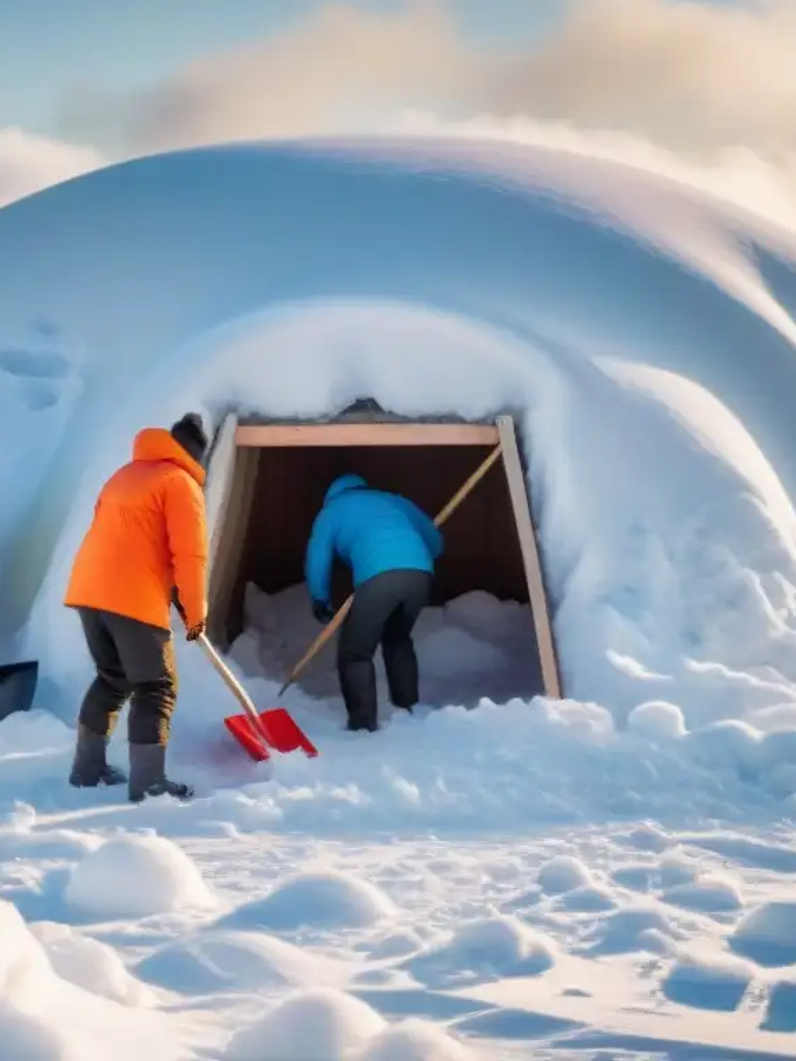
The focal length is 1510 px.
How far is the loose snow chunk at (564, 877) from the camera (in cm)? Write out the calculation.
Opposite edges: (537, 877), (591, 877)
Physical size ≈ 14.5 cm
Apparent size = 591 - 537 = 54 px
Distance from the camera = focal length · physical size / apparent size = 1510 · 14.5 / 54 = 405.5 cm
